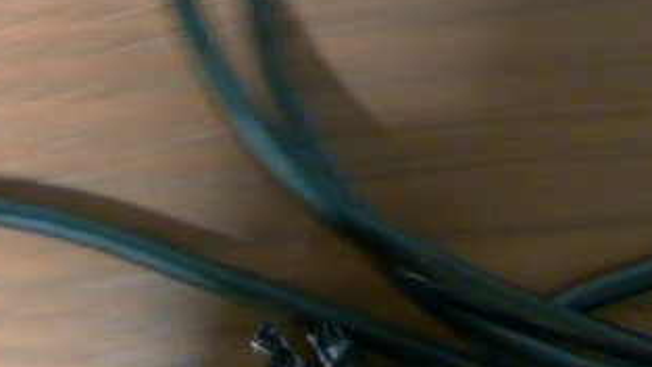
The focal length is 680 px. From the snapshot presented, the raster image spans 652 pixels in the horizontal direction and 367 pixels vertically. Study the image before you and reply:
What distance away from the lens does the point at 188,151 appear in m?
0.106

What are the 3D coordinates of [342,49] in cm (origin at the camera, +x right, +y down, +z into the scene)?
(0.3, -2.1, 10.6)

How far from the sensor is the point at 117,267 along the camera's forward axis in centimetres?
10.5

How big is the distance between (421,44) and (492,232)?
0.100 ft

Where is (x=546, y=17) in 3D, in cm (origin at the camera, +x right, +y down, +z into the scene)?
(3.4, -2.5, 10.4)

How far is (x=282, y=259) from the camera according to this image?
0.338ft

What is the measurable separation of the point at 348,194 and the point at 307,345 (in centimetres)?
2.3

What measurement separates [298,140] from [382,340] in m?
0.032

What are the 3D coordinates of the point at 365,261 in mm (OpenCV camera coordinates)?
(6, 12, 102)

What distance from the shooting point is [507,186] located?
0.102 metres

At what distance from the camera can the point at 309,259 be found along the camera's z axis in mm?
103

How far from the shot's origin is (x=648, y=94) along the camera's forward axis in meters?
0.102

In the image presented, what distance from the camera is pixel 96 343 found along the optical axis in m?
0.104

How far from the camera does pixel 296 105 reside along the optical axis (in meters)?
0.105

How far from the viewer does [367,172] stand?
0.339ft

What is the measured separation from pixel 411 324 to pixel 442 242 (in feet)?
0.042

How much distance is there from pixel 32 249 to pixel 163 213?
2.2 cm
